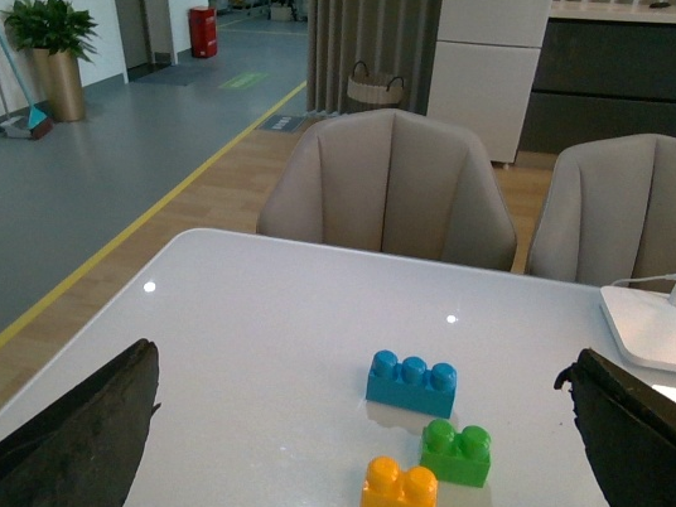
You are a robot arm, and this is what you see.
the spot at pixel column 87, row 357 camera distance: 62.1 centimetres
distance from camera to the spot at pixel column 333, row 172: 92.5 centimetres
estimated depth of the spot at pixel column 387, row 275: 83.1 centimetres
the spot at pixel column 242, row 331 depth estimate: 68.4 centimetres
nearer the camera, the spot at pixel column 391, row 495 or the spot at pixel column 303, row 145: the spot at pixel column 391, row 495
